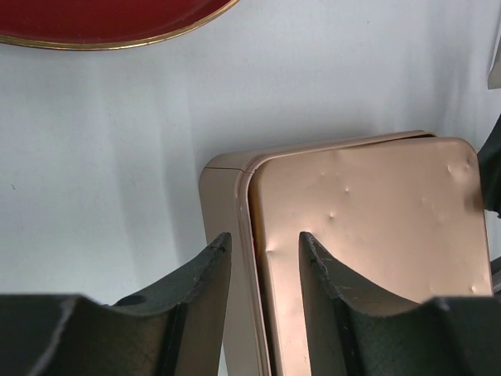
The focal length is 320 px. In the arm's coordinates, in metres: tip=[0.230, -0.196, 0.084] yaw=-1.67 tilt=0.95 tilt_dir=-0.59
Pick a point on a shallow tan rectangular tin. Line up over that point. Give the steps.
Shallow tan rectangular tin: pixel (391, 202)
Going straight down, the gripper lands at: (238, 231)
Offset right in the image ≈ 0.105 m
Offset up in the image ≈ 0.010 m
Image right, in the arm's axes = (cos(yaw), sin(yaw)) = (cos(-1.67), sin(-1.67)) = (-0.099, -0.995)
Image up, in the arm's axes = (-sin(yaw), cos(yaw)) = (0.995, -0.099)
Move = offset right · image right + offset up · image up = 0.105 · (-0.099, -0.995) + 0.010 · (0.995, -0.099) = (0.000, -0.105) m
New position = tip + move = (0.230, -0.196) + (0.000, -0.105) = (0.230, -0.301) m
Length of the move = √(0.000² + (-0.105)²) = 0.105 m
Lined up before moving (within 0.02 m)? 0.105 ≥ 0.02, so no
